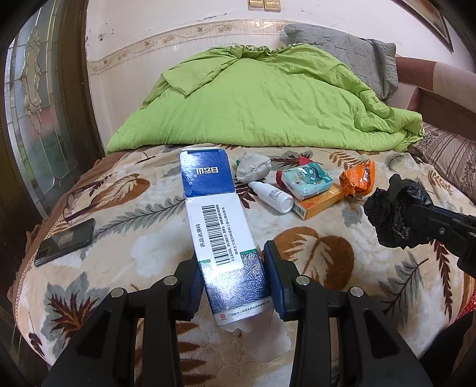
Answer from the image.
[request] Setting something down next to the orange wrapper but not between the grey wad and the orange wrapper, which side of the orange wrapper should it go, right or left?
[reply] Right
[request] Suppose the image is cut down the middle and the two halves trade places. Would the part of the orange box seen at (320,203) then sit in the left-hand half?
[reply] Yes
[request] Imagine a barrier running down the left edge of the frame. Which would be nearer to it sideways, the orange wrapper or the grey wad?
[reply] The grey wad
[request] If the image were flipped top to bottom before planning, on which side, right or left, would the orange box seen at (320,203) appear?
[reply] Right
